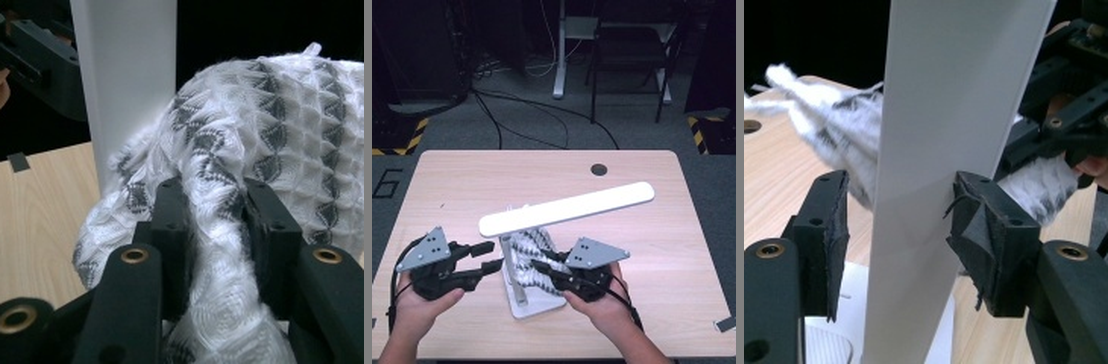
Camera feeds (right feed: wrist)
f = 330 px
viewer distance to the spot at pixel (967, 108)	3.8 in
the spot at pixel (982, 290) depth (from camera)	3.4 in
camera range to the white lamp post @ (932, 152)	4.0 in
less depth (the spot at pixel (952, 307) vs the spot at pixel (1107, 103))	The spot at pixel (1107, 103)
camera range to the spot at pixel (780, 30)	46.8 in
